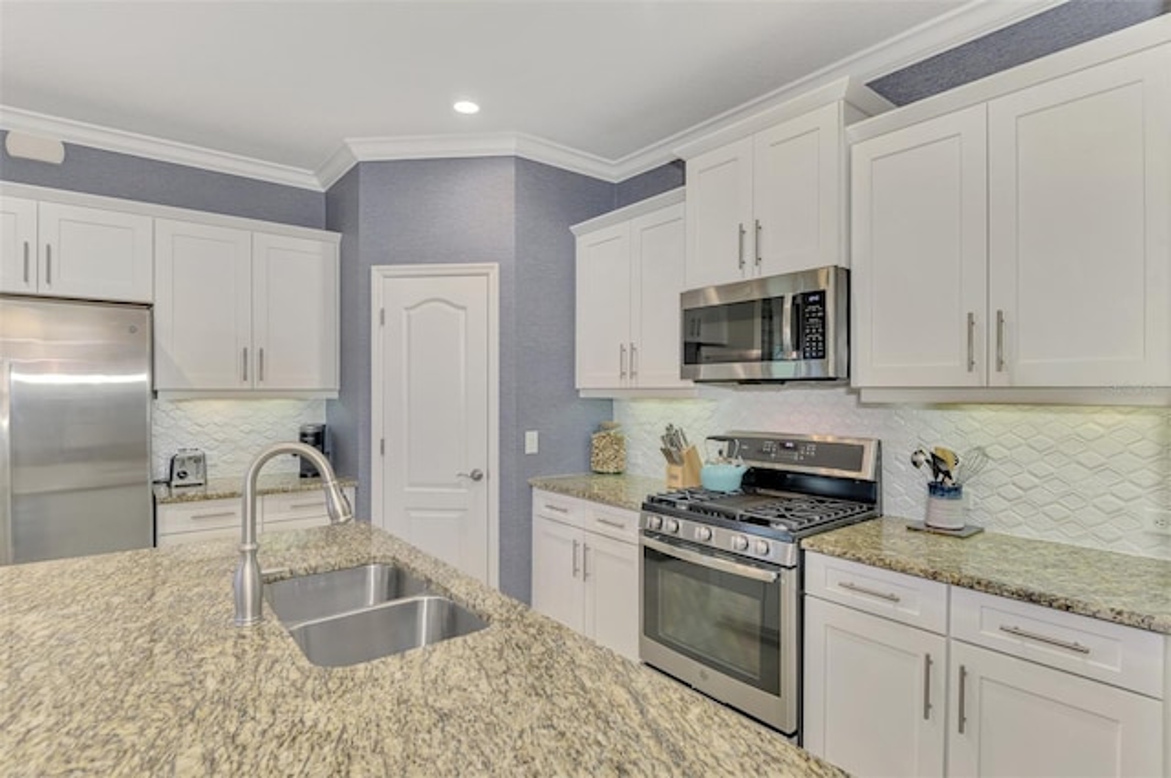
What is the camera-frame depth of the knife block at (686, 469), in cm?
306.1
